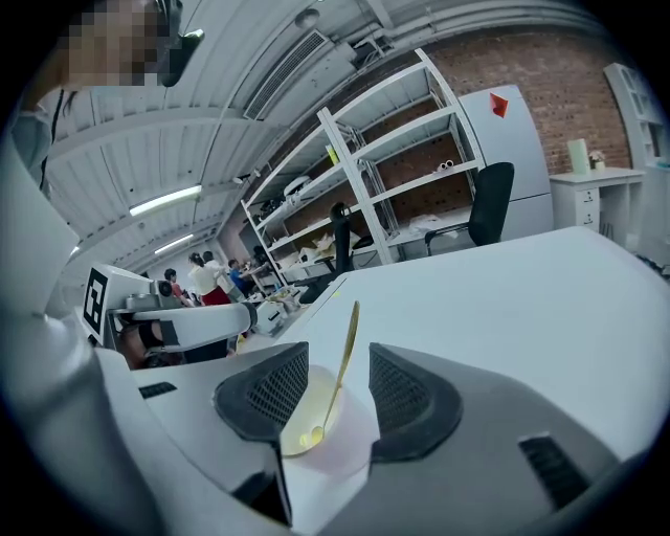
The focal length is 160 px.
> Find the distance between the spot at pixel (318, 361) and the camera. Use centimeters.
26 cm
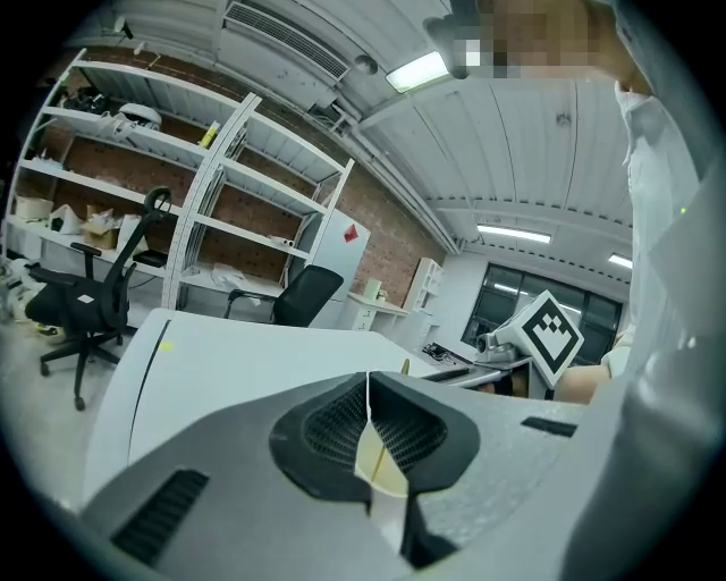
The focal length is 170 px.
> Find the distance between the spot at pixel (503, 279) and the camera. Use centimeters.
370 cm
